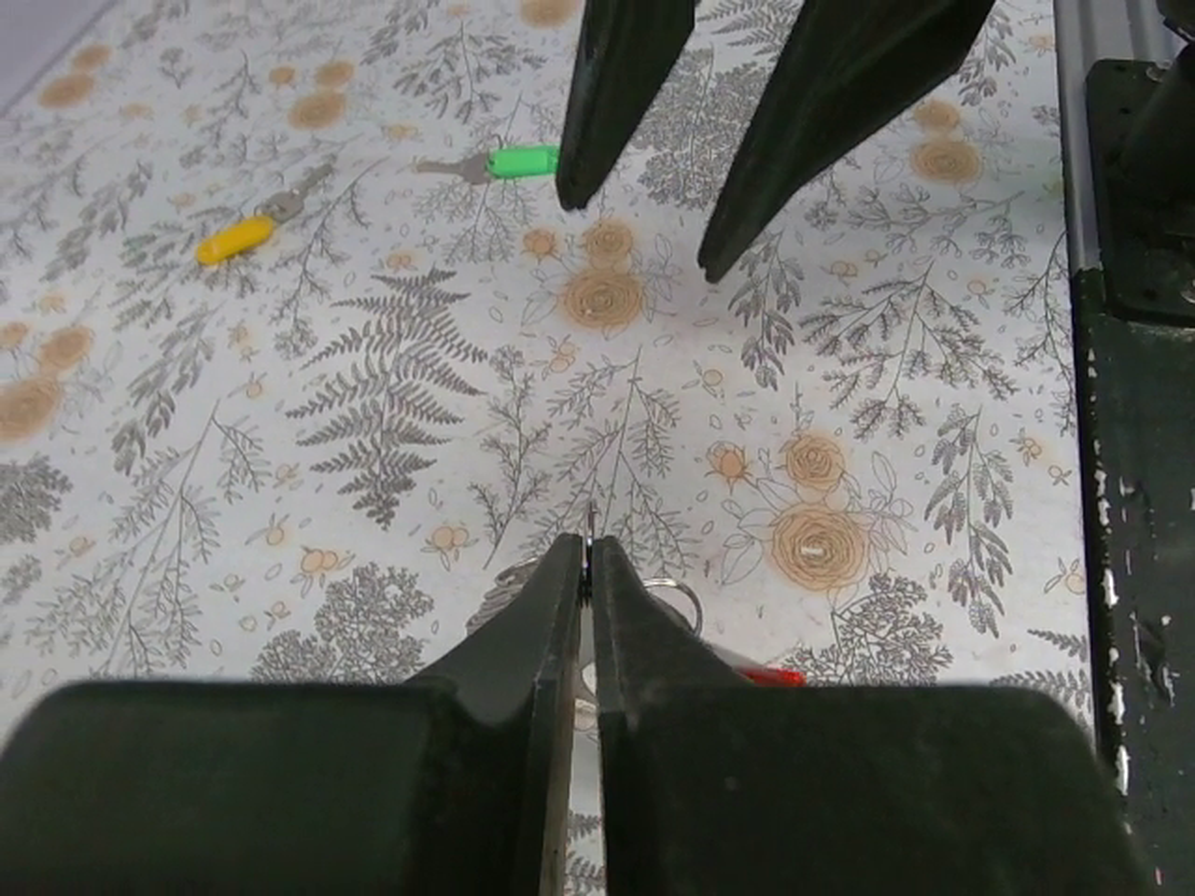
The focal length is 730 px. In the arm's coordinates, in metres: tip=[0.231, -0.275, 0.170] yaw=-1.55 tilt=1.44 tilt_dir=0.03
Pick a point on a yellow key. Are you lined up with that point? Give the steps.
Yellow key: pixel (251, 232)
Where the gripper would land, going straight down: (622, 720)
Gap right in the picture ~ -0.214 m
Gap up in the picture ~ 0.278 m
Picture right, in the arm's axes = (cos(yaw), sin(yaw)) = (cos(-1.55), sin(-1.55)) = (0.021, -1.000)
Picture up, in the arm's axes = (-sin(yaw), cos(yaw)) = (1.000, 0.021)
Move = gap right * picture right + gap up * picture up = -0.214 * (0.021, -1.000) + 0.278 * (1.000, 0.021) = (0.274, 0.220) m
Target = tip + move = (0.231, -0.275) + (0.274, 0.220) = (0.505, -0.055) m
Length of the move = sqrt(0.274**2 + 0.220**2) = 0.351 m
Lined up (within 0.02 m)? 0.351 >= 0.02, so no
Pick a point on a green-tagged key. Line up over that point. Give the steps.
Green-tagged key: pixel (512, 159)
Where the gripper would land, going straight down: (622, 720)
Gap right in the picture ~ -0.060 m
Gap up in the picture ~ 0.325 m
Picture right, in the arm's axes = (cos(yaw), sin(yaw)) = (cos(-1.55), sin(-1.55)) = (0.021, -1.000)
Picture up, in the arm's axes = (-sin(yaw), cos(yaw)) = (1.000, 0.021)
Move = gap right * picture right + gap up * picture up = -0.060 * (0.021, -1.000) + 0.325 * (1.000, 0.021) = (0.324, 0.067) m
Target = tip + move = (0.231, -0.275) + (0.324, 0.067) = (0.555, -0.208) m
Length of the move = sqrt(0.324**2 + 0.067**2) = 0.331 m
Lined up before moving (within 0.02 m)? 0.331 >= 0.02, so no
